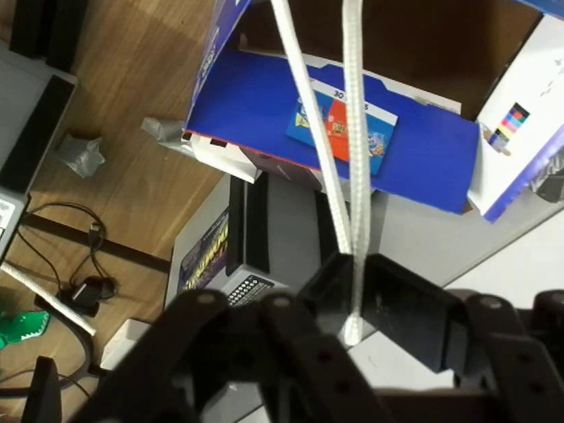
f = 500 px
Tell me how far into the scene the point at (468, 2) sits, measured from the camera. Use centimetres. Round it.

51 centimetres

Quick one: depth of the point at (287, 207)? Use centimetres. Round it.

61 centimetres

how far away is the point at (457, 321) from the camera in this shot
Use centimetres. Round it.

12 centimetres

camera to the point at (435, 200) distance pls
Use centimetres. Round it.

40 centimetres

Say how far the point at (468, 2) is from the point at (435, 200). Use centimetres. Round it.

24 centimetres

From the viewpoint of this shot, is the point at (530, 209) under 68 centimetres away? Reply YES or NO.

YES

